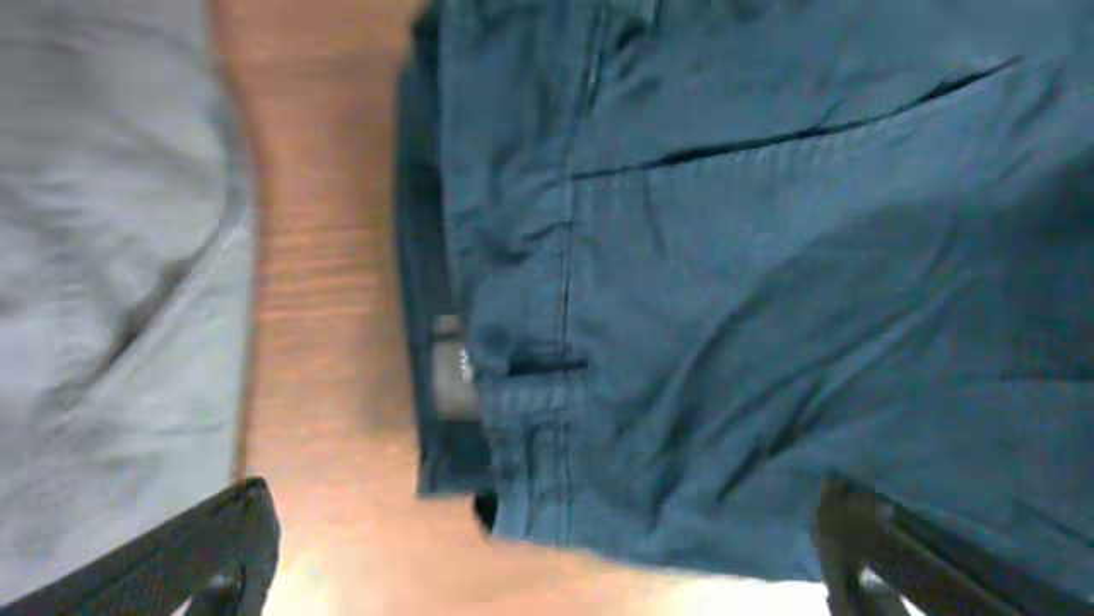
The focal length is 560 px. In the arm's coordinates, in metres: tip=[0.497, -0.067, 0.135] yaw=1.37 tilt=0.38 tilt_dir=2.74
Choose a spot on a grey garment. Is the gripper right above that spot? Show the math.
Grey garment: at (103, 225)
Going straight down, the gripper lands at: (520, 365)
Offset right in the picture: about -0.155 m
Offset up in the picture: about 0.054 m
Picture right, in the arm's axes = (cos(yaw), sin(yaw)) = (cos(1.37), sin(1.37)) = (0.199, 0.980)
Picture up, in the arm's axes = (-sin(yaw), cos(yaw)) = (-0.980, 0.199)
Move = offset right * picture right + offset up * picture up = -0.155 * (0.199, 0.980) + 0.054 * (-0.980, 0.199) = (-0.084, -0.141) m
Target = tip + move = (0.497, -0.067) + (-0.084, -0.141) = (0.413, -0.208) m
Distance to move = sqrt((-0.084)^2 + (-0.141)^2) = 0.164 m
Lined up (within 0.02 m)? 0.164 >= 0.02, so no
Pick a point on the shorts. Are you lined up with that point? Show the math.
Shorts: at (770, 257)
Going straight down, the gripper lands at: (520, 365)
Offset right in the picture: about 0.109 m
Offset up in the picture: about 0.045 m
Picture right, in the arm's axes = (cos(yaw), sin(yaw)) = (cos(1.37), sin(1.37)) = (0.199, 0.980)
Picture up, in the arm's axes = (-sin(yaw), cos(yaw)) = (-0.980, 0.199)
Move = offset right * picture right + offset up * picture up = 0.109 * (0.199, 0.980) + 0.045 * (-0.980, 0.199) = (-0.022, 0.116) m
Target = tip + move = (0.497, -0.067) + (-0.022, 0.116) = (0.475, 0.049) m
Distance to move = sqrt((-0.022)^2 + 0.116^2) = 0.118 m
Lined up (within 0.02 m)? 0.118 >= 0.02, so no
